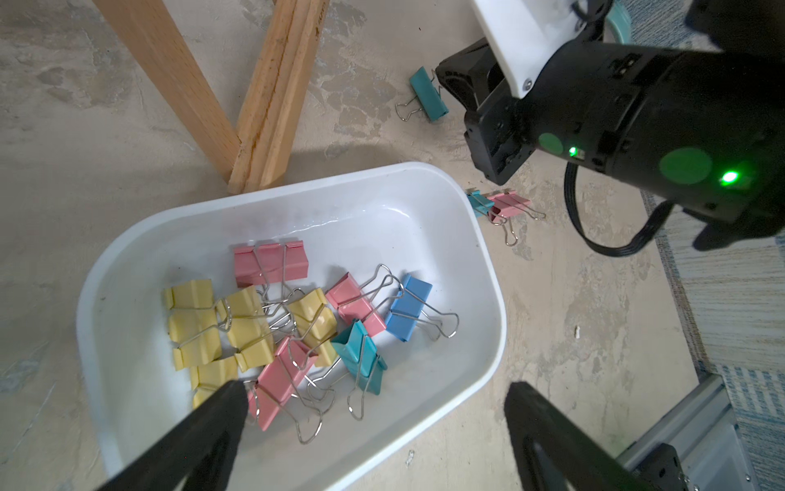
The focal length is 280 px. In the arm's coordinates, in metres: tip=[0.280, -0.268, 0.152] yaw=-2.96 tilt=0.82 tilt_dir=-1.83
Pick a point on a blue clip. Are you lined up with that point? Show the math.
Blue clip: pixel (404, 312)
Spot straight below the gripper: (313, 353)
Offset right in the picture: about 0.077 m
Offset up in the picture: about 0.027 m
Picture right, in the arm's axes = (cos(yaw), sin(yaw)) = (cos(-2.96), sin(-2.96)) = (-0.984, -0.181)
Picture up, in the arm's axes = (-sin(yaw), cos(yaw)) = (0.181, -0.984)
Move = offset right * picture right + offset up * picture up = 0.077 * (-0.984, -0.181) + 0.027 * (0.181, -0.984) = (-0.071, -0.041) m
New position = tip + move = (0.280, -0.268) + (-0.071, -0.041) = (0.209, -0.309) m
Length of the move = sqrt((-0.071)^2 + (-0.041)^2) = 0.082 m
Lined up (within 0.02 m)? 0.082 >= 0.02, so no
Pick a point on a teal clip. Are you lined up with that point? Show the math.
Teal clip: pixel (429, 96)
Spot straight below the gripper: (313, 353)
Offset right in the picture: about 0.108 m
Offset up in the picture: about 0.236 m
Picture right, in the arm's axes = (cos(yaw), sin(yaw)) = (cos(-2.96), sin(-2.96)) = (-0.984, -0.181)
Picture up, in the arm's axes = (-sin(yaw), cos(yaw)) = (0.181, -0.984)
Move = offset right * picture right + offset up * picture up = 0.108 * (-0.984, -0.181) + 0.236 * (0.181, -0.984) = (-0.064, -0.252) m
New position = tip + move = (0.280, -0.268) + (-0.064, -0.252) = (0.216, -0.520) m
Length of the move = sqrt((-0.064)^2 + (-0.252)^2) = 0.260 m
Lined up (within 0.02 m)? 0.260 >= 0.02, so no
